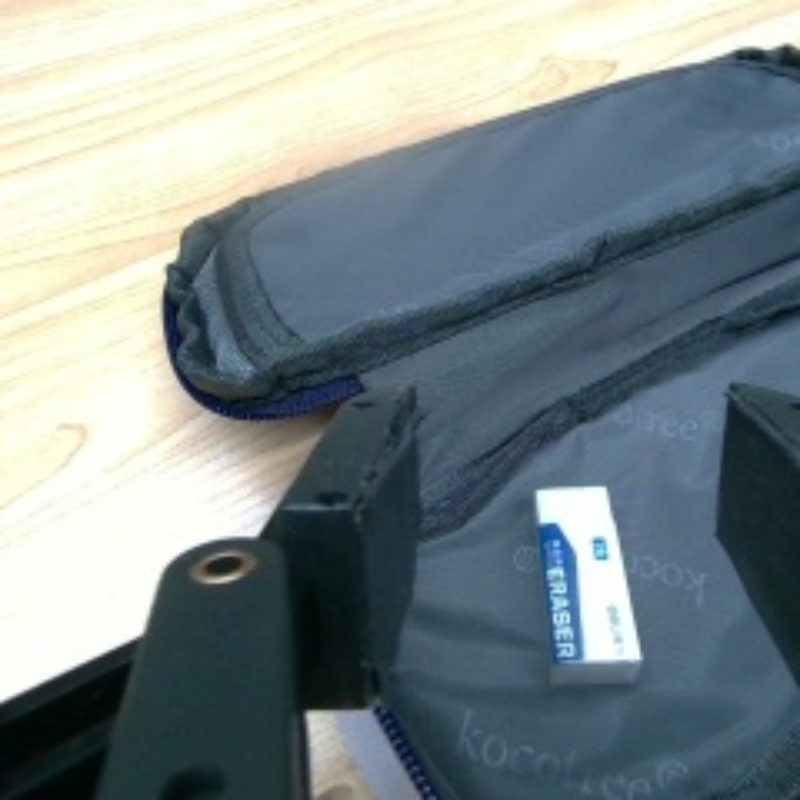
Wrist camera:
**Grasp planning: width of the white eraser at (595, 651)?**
0.7 inches

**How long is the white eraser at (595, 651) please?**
1.7 inches

